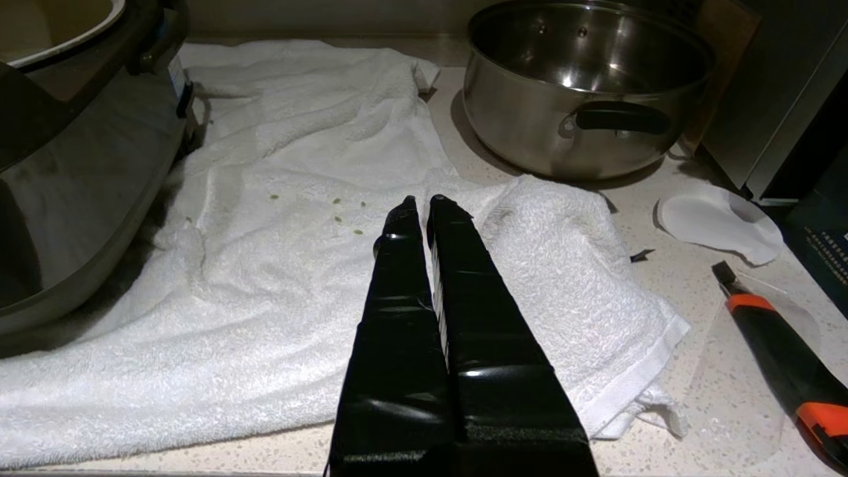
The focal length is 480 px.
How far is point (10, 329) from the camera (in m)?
0.315
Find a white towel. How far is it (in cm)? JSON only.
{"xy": [200, 357], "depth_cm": 33.5}
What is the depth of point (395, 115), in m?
0.564
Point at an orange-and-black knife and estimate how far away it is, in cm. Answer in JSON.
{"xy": [816, 398], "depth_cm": 31.2}
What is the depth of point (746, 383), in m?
0.342
